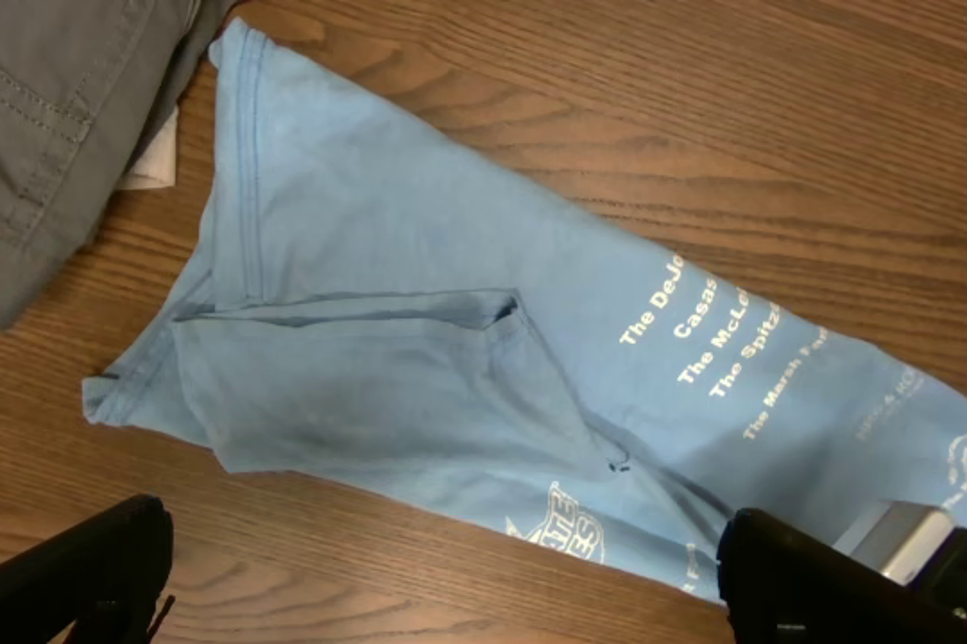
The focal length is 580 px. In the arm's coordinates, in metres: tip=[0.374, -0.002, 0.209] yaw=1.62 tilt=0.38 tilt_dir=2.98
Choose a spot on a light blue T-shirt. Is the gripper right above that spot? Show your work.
Light blue T-shirt: pixel (425, 340)
Going straight down, the gripper lands at: (414, 354)
Gap right in the picture: about 0.005 m
Gap up in the picture: about 0.008 m
Picture right, in the arm's axes = (cos(yaw), sin(yaw)) = (cos(1.62), sin(1.62)) = (-0.049, 0.999)
Picture up, in the arm's axes = (-sin(yaw), cos(yaw)) = (-0.999, -0.049)
Move = gap right * picture right + gap up * picture up = 0.005 * (-0.049, 0.999) + 0.008 * (-0.999, -0.049) = (-0.008, 0.005) m
New position = tip + move = (0.374, -0.002) + (-0.008, 0.005) = (0.366, 0.003) m
Distance to move = sqrt((-0.008)^2 + 0.005^2) = 0.009 m
Lined up (within 0.02 m)? 0.009 < 0.02, so yes
